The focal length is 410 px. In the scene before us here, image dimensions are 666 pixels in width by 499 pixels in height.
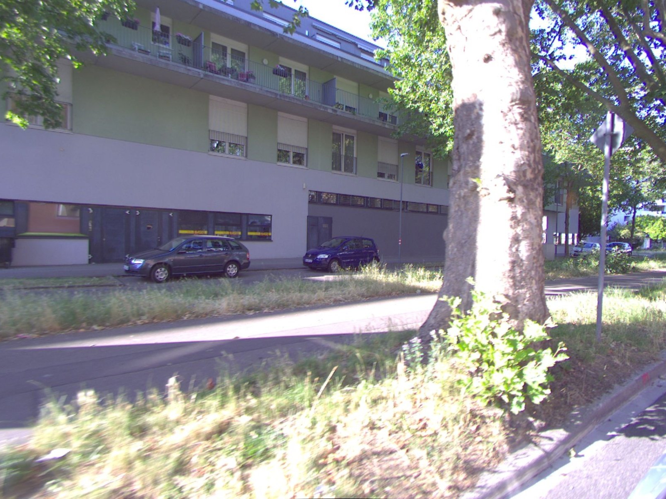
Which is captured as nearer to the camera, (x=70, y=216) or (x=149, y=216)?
(x=70, y=216)

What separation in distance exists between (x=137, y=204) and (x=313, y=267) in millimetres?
8140

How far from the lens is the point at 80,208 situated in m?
17.1

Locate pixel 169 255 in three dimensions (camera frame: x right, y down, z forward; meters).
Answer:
(-5.23, 0.20, 13.42)

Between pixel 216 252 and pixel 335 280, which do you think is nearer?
pixel 335 280

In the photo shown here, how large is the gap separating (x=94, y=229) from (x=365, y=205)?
15.1 metres

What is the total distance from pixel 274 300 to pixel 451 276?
14.0 feet

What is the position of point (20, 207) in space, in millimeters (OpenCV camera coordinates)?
(-11756, -1532, 15935)

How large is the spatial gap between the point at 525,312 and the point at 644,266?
58.8ft

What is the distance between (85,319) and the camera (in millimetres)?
5857

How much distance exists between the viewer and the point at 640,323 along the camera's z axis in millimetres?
6500

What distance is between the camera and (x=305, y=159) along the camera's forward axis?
23797 millimetres

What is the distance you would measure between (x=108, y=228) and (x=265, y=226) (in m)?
8.90

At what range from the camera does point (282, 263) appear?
1931 centimetres

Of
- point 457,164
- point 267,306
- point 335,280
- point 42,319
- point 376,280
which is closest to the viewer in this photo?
point 457,164

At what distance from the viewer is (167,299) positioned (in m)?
6.87

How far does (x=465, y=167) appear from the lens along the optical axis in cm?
395

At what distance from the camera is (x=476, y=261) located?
3818 millimetres

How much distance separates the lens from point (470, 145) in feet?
12.8

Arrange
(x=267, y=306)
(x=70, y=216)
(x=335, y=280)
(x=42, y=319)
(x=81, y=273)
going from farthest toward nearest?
(x=70, y=216) → (x=81, y=273) → (x=335, y=280) → (x=267, y=306) → (x=42, y=319)

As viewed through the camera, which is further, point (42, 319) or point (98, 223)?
point (98, 223)

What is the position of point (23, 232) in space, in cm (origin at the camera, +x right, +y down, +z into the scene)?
(-1169, -62, 1604)

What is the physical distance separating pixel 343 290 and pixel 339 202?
659 inches
